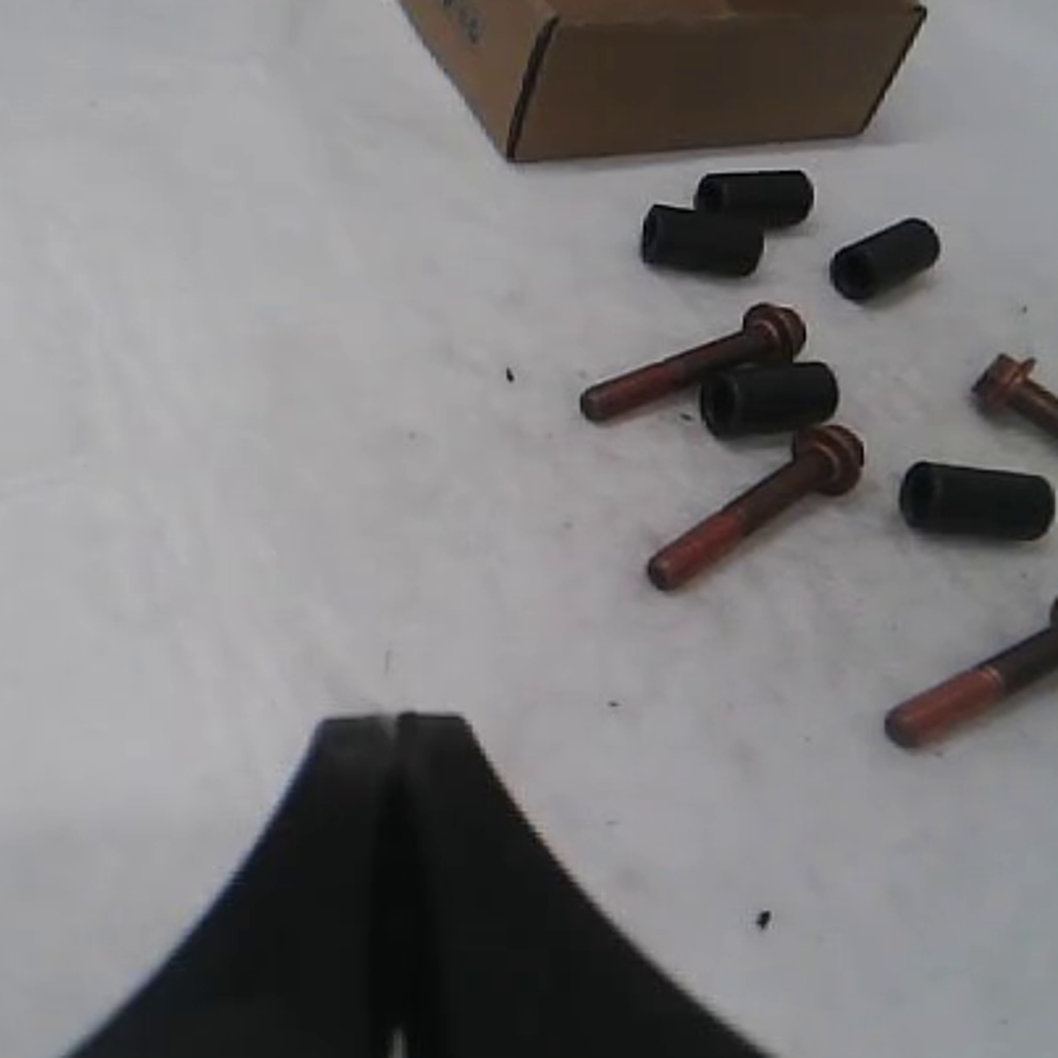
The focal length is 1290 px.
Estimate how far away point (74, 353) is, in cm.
32.5
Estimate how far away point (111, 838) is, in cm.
24.1
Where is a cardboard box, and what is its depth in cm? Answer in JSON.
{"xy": [534, 17], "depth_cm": 39.1}
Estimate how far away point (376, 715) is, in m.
0.268
